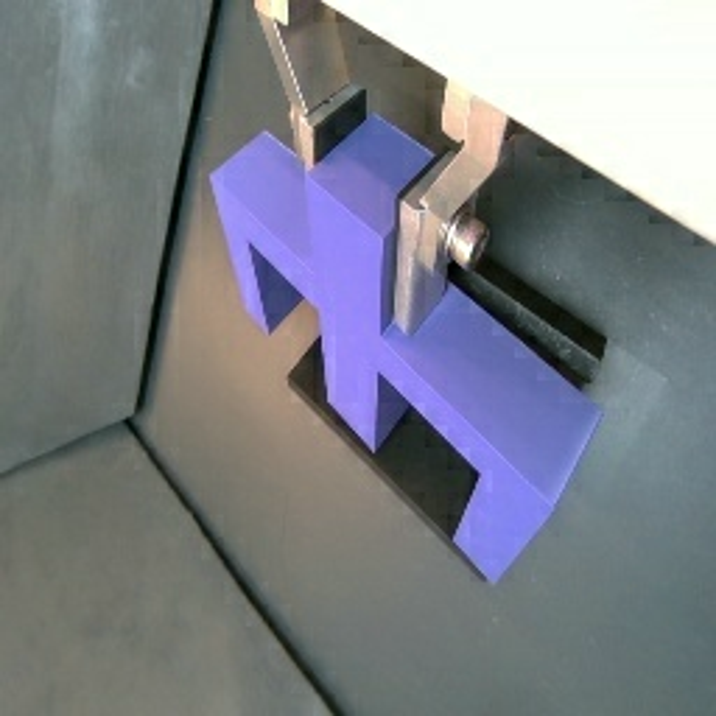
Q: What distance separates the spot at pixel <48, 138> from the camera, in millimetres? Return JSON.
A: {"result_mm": 282}
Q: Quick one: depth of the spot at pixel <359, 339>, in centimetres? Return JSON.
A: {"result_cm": 15.5}
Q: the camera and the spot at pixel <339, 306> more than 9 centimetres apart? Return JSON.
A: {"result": true}
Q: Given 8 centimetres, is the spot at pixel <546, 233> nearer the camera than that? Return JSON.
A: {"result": false}
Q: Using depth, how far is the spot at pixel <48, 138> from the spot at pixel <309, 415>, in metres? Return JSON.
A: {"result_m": 0.218}
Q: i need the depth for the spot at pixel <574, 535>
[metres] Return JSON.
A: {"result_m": 0.198}
